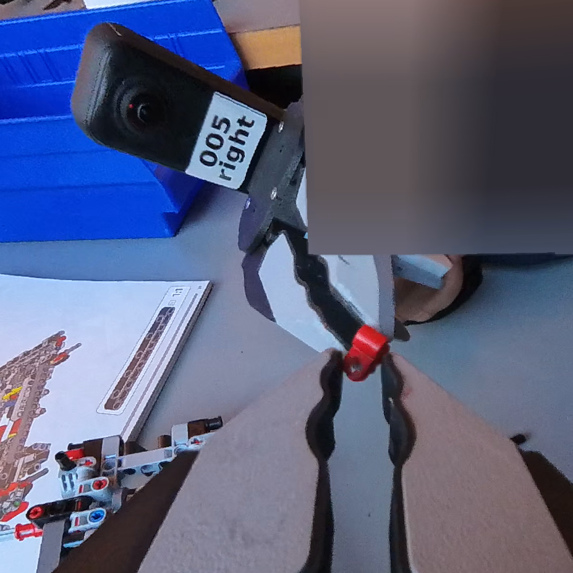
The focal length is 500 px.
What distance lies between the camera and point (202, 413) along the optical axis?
0.954 ft

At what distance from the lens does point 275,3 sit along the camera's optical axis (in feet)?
1.912

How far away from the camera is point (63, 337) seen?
1.209 ft

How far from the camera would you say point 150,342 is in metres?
0.343

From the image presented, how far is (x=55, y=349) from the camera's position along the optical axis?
36.2cm

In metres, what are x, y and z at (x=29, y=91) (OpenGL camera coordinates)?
(-0.249, 0.178, -0.615)

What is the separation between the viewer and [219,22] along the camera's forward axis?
1.717ft

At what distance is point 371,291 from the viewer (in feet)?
0.506

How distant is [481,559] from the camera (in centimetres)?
6.3

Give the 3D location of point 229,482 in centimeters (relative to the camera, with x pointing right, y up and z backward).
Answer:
(-1.0, -3.5, -8.4)

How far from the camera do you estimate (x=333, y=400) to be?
11.9 centimetres
